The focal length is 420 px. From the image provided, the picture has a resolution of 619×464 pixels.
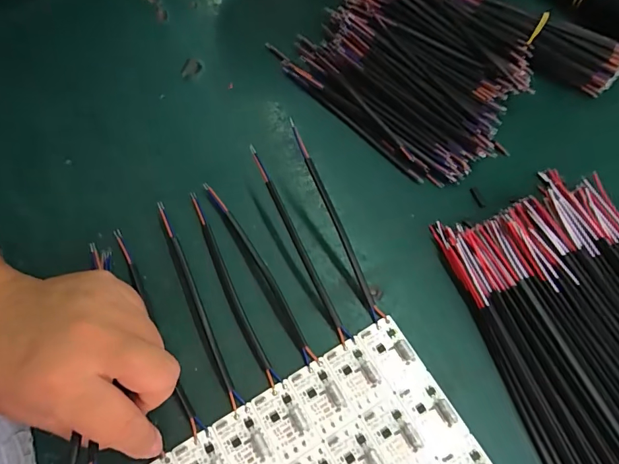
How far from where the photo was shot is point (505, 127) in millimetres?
326

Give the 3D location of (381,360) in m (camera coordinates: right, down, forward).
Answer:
(0.044, 0.079, 0.259)

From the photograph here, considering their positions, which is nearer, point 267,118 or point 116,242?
point 116,242

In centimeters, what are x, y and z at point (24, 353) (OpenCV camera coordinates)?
(-13.0, 5.5, 17.8)

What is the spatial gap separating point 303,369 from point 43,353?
0.14 meters

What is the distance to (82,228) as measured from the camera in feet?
0.90

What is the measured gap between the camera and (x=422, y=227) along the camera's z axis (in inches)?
11.72

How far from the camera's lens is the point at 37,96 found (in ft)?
1.05

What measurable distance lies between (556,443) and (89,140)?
368mm

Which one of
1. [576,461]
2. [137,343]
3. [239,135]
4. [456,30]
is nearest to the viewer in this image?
[137,343]

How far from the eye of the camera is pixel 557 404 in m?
0.25

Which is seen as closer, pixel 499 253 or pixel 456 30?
pixel 499 253

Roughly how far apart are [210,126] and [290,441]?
0.748 ft

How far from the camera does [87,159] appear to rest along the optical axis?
0.30 meters

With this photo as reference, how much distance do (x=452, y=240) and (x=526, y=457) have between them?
13.2 centimetres

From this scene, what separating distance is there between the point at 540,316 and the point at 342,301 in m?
0.12

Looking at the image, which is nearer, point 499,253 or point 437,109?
point 499,253

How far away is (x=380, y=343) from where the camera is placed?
0.863ft

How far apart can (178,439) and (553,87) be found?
1.236 ft

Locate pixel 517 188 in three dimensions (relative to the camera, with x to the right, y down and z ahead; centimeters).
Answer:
(15.2, -3.2, 31.8)

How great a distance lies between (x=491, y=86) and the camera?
32.9 cm

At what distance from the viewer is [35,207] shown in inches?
10.91

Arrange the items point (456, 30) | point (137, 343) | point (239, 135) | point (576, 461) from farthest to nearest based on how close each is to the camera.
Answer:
point (456, 30), point (239, 135), point (576, 461), point (137, 343)
